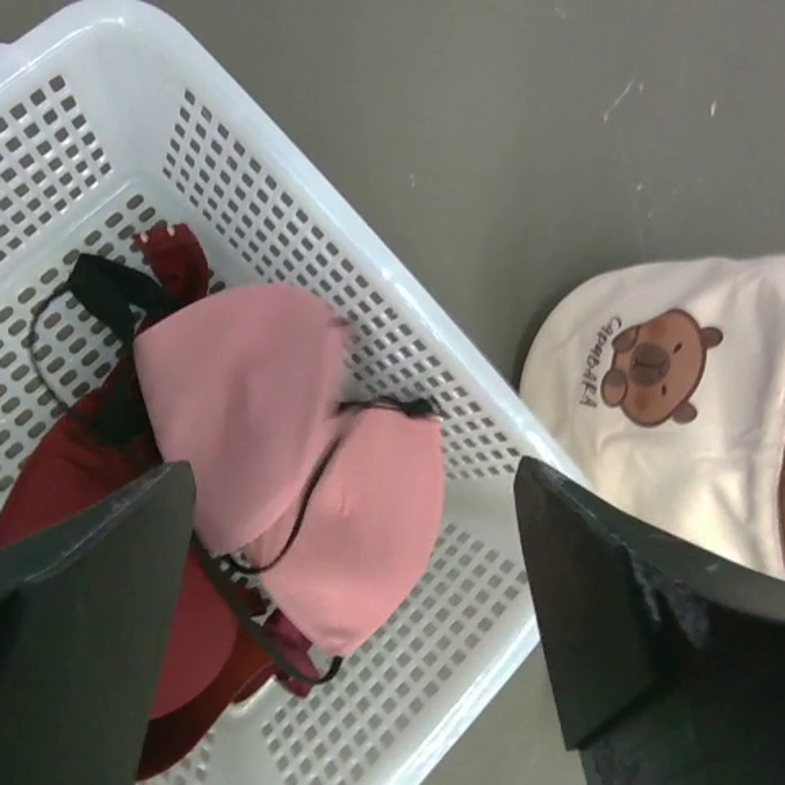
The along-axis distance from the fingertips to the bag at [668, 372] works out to 13.7 cm.
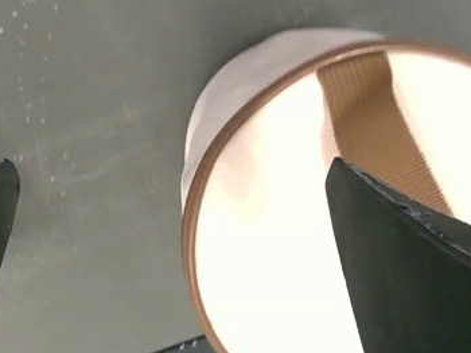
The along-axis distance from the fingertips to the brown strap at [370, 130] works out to 4.6 cm.
